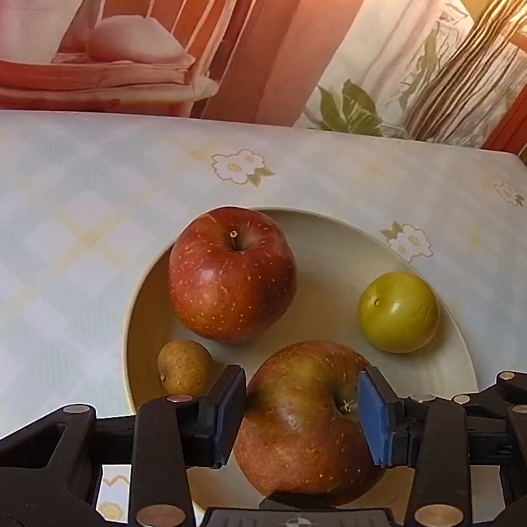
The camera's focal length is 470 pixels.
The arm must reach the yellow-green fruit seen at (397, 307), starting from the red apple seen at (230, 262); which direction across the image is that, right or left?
right
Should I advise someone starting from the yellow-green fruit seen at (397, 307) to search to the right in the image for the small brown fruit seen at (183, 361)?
no
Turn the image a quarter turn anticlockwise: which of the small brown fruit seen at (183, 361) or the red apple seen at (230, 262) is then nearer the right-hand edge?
the small brown fruit
